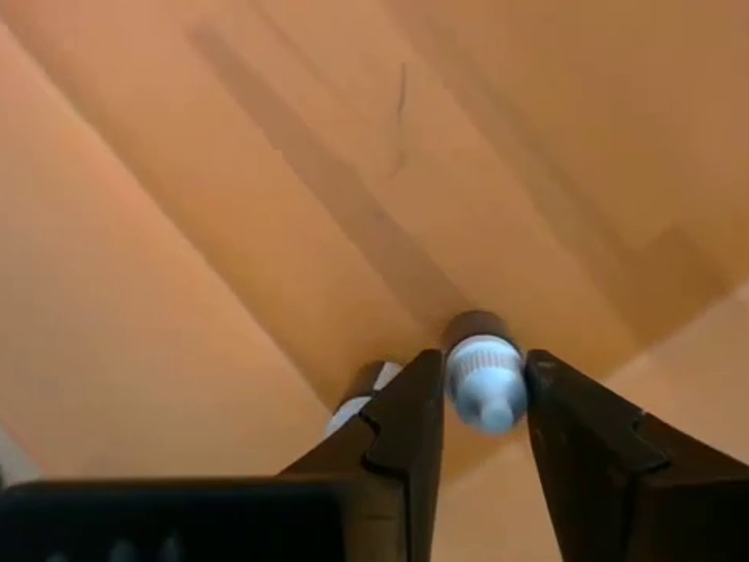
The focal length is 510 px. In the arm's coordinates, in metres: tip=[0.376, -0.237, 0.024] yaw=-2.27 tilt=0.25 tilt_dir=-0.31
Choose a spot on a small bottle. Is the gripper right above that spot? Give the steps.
Small bottle: pixel (482, 380)
Going straight down, the gripper lands at: (486, 368)
Gap right in the picture ≈ -0.001 m
Gap up in the picture ≈ 0.002 m
Picture right, in the arm's axes = (cos(yaw), sin(yaw)) = (cos(-2.27), sin(-2.27)) = (-0.644, -0.765)
Picture up, in the arm's axes = (-sin(yaw), cos(yaw)) = (0.765, -0.644)
Move = gap right × picture right + gap up × picture up = -0.001 × (-0.644, -0.765) + 0.002 × (0.765, -0.644) = (0.002, -0.001) m
New position = tip + move = (0.376, -0.237) + (0.002, -0.001) = (0.378, -0.238) m
Distance to move = √(0.002² + (-0.001)²) = 0.002 m
Lined up (within 0.02 m)? 0.002 < 0.02, so yes
